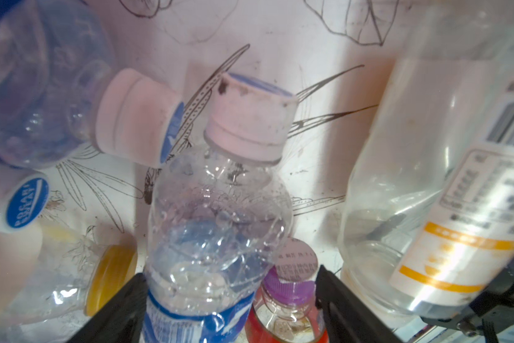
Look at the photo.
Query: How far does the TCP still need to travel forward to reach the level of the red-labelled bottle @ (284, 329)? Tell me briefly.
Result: Estimated 0.9 cm.
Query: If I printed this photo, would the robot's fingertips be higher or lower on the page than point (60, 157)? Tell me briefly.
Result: The robot's fingertips are lower in the photo.
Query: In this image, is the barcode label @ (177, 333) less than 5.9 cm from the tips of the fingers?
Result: yes
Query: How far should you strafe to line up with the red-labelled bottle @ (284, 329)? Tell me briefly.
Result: Estimate: 3.0 cm right.
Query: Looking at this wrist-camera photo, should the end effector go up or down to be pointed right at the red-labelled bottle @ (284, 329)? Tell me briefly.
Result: Down, toward the red-labelled bottle @ (284, 329).
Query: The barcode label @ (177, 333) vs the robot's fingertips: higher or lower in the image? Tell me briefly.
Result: The barcode label @ (177, 333) is lower in the image.
